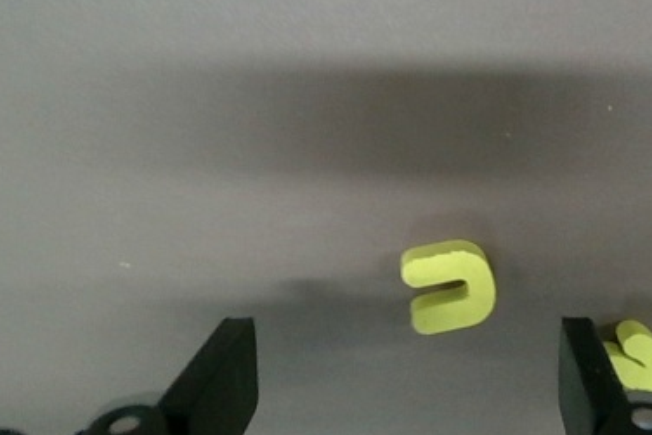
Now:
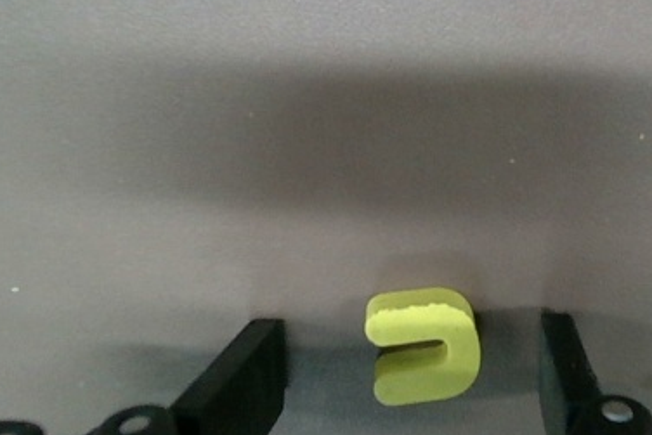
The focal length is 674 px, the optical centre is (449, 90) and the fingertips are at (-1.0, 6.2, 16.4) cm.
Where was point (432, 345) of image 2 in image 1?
[456, 284]
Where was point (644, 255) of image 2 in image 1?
[621, 204]
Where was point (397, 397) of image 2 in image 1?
[432, 328]
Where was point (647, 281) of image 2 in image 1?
[626, 225]
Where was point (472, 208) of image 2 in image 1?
[478, 175]
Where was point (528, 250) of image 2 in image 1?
[527, 206]
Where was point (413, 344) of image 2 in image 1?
[441, 284]
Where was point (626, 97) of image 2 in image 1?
[596, 78]
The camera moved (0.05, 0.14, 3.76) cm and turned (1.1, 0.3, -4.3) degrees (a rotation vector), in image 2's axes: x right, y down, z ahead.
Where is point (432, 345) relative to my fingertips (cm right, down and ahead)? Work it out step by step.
Match in image 1: (456, 284)
Lens distortion: small
With the camera's turn undone = (456, 284) rotated by (-1.1, -0.3, 4.3) degrees = (437, 298)
Shift in y = 298 - 345 = -47 px
Pixels from centre = 298 - 90 = 208 px
Depth = (focal length × move down - pixels from centre × move ahead) / shift = (674 × 0.14 - 208 × 3.76) / (-47) = (94.36 - 782.08) / (-47) = -687.72 / (-47) = 14.6 cm
Right of the camera = (x - centre x) × depth / focal length = (432 - 449) × 14.6 / 674 = -0.4 cm
Down from the camera = (y - centre y) × depth / focal length = (345 - 90) × 14.6 / 674 = 5.5 cm
From the fingertips = (right, down, depth) - fingertips = (-0.4, 5.5, 14.6) - (-1.0, 6.2, 16.4) = (0.6, -0.7, -1.8) cm
If I closed now, would that point be between the fingertips? yes
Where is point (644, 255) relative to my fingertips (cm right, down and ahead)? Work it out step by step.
Match in image 1: (621, 204)
Lens distortion: small
With the camera's turn undone = (621, 204) rotated by (-1.1, -0.3, 4.3) degrees = (608, 230)
Shift in x = 608 - 644 = -36 px
Pixels from centre = 608 - 449 = 159 px
Depth = (focal length × move right - pixels from centre × move ahead) / shift = (674 × 0.05 - 159 × 3.76) / (-36) = (33.7 - 597.84) / (-36) = -564.14 / (-36) = 15.7 cm
Right of the camera = (x - centre x) × depth / focal length = (644 - 449) × 15.7 / 674 = 4.5 cm
Down from the camera = (y - centre y) × depth / focal length = (255 - 90) × 15.7 / 674 = 3.8 cm
From the fingertips = (right, down, depth) - fingertips = (4.5, 3.8, 15.7) - (-1.0, 6.2, 16.4) = (5.5, -2.4, -0.7) cm
If I closed now, would that point be between the fingertips? no
